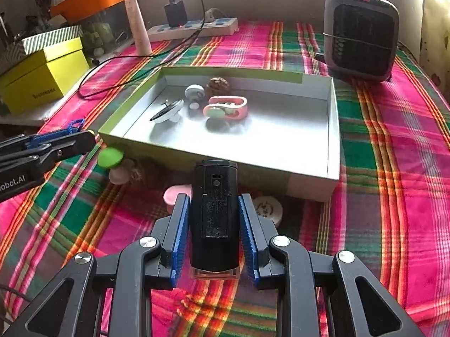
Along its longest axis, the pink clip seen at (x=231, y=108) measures 4.8 cm.
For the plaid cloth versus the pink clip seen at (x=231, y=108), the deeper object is the pink clip.
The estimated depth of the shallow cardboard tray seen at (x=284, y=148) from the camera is 20.7 cm.
